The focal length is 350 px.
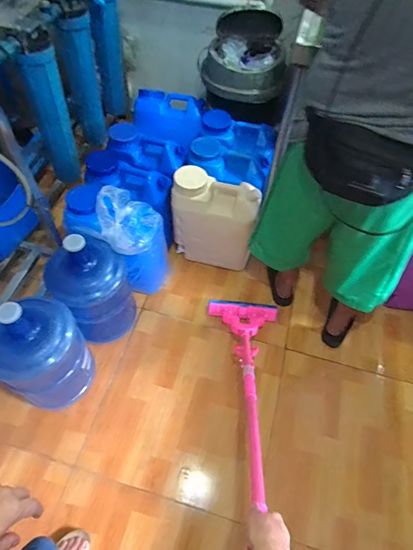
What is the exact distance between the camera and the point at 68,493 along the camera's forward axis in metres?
1.15

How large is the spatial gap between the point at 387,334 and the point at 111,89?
1.76 metres

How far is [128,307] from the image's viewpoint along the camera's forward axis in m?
1.31

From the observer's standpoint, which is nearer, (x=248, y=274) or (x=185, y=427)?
(x=185, y=427)

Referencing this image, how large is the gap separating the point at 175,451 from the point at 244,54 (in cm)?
161.4

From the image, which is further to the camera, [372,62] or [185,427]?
[185,427]

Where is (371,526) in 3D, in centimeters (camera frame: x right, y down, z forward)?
(52.1, 79.6, 112.0)

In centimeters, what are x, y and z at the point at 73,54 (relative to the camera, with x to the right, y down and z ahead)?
(-48.0, -79.6, 128.1)

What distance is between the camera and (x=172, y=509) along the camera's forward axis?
1.14 meters

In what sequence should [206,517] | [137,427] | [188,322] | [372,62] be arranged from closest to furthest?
[372,62] < [206,517] < [137,427] < [188,322]

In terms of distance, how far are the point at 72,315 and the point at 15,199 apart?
538mm

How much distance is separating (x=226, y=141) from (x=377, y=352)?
45.10 inches

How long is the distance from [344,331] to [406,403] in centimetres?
34.1

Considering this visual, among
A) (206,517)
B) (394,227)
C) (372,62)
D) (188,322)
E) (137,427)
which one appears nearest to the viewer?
(372,62)

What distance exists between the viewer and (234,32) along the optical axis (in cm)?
151.9

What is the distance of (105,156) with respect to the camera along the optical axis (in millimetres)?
1448

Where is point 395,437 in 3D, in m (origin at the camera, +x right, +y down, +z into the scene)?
(0.675, 0.580, 1.266)

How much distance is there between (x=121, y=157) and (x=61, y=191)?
419 mm

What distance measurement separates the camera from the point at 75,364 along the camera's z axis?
43.22 inches

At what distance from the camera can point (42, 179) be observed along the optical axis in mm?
1871

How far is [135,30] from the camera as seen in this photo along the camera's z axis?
6.005 ft

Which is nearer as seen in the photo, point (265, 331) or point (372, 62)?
point (372, 62)

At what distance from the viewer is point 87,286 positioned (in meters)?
1.12
